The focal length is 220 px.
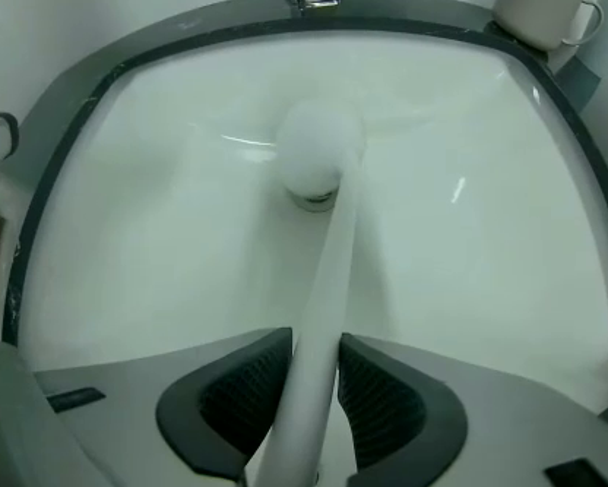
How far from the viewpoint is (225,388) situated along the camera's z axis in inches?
2.43

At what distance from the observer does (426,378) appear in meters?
0.06

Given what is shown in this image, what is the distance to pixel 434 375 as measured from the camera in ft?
0.19

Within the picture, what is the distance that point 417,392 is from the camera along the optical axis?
51 millimetres
